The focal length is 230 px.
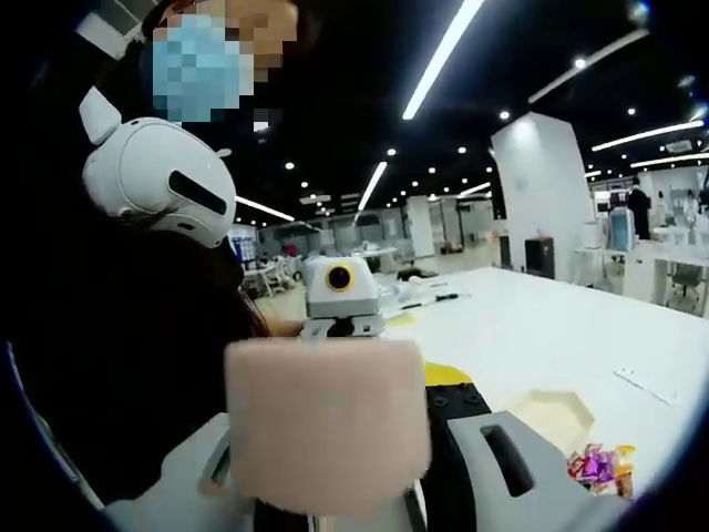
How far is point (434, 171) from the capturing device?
16.107 ft

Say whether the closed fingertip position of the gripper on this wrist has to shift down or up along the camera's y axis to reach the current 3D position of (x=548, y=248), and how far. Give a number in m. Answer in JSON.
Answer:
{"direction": "up", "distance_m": 0.207}

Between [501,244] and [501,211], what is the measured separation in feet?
1.85

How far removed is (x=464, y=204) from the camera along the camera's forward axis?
530.3 centimetres

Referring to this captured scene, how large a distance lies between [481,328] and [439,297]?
468mm

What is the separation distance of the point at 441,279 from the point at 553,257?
1814 mm

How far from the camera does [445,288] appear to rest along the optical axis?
147.7 cm

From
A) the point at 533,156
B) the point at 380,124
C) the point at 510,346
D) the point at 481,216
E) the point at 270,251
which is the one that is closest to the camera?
the point at 510,346

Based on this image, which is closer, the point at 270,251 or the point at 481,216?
the point at 481,216

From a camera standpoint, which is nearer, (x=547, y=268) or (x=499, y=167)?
(x=547, y=268)

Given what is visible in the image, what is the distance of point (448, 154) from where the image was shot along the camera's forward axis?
13.190 feet

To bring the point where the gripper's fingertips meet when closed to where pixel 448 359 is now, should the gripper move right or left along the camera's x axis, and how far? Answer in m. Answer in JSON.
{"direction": "right", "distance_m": 0.265}

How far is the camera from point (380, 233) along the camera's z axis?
5.66m

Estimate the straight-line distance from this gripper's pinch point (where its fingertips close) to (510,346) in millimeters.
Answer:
725

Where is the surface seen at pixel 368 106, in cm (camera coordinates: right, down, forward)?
(10.4, -195.7, 251.6)

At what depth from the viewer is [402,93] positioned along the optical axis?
2.23 m

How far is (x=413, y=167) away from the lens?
4700mm

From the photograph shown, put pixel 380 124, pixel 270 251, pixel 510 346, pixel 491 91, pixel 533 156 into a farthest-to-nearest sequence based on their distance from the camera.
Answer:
pixel 270 251
pixel 380 124
pixel 533 156
pixel 491 91
pixel 510 346

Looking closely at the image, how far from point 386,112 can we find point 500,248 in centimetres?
282.7

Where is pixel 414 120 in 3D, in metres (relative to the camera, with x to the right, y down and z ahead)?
(0.780, -2.010, 2.852)

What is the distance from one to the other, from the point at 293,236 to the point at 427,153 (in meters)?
3.73

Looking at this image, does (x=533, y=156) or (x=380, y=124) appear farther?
(x=380, y=124)

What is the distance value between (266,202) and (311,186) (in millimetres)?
1252

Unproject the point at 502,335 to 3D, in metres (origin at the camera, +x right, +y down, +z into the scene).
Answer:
(0.515, 0.268, 0.709)

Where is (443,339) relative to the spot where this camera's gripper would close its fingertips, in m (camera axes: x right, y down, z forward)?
(0.297, 0.234, 0.668)

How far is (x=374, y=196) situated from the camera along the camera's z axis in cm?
553.1

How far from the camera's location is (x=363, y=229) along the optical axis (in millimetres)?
5658
